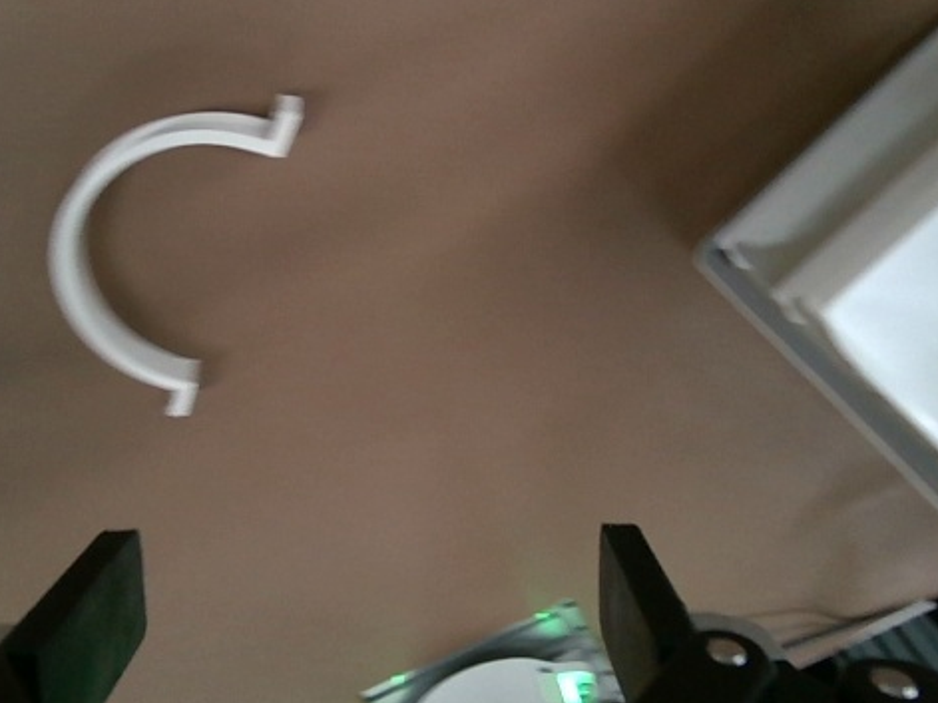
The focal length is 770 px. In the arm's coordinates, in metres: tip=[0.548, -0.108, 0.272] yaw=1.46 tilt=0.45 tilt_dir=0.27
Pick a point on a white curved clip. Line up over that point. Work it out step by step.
White curved clip: pixel (247, 132)
Going straight down, the gripper lands at: (307, 117)
Gap right in the image ≈ -0.030 m
Gap up in the image ≈ 0.000 m
Image right, in the arm's axes = (cos(yaw), sin(yaw)) = (cos(1.46), sin(1.46)) = (0.111, 0.994)
Image up, in the arm's axes = (-sin(yaw), cos(yaw)) = (-0.994, 0.111)
Move = gap right × image right + gap up × image up = -0.030 × (0.111, 0.994) + 0.000 × (-0.994, 0.111) = (-0.003, -0.030) m
Target = tip + move = (0.548, -0.108) + (-0.003, -0.030) = (0.545, -0.138) m
Distance to move = √((-0.003)² + (-0.030)²) = 0.030 m
Lined up before moving (within 0.02 m)? 0.030 ≥ 0.02, so no
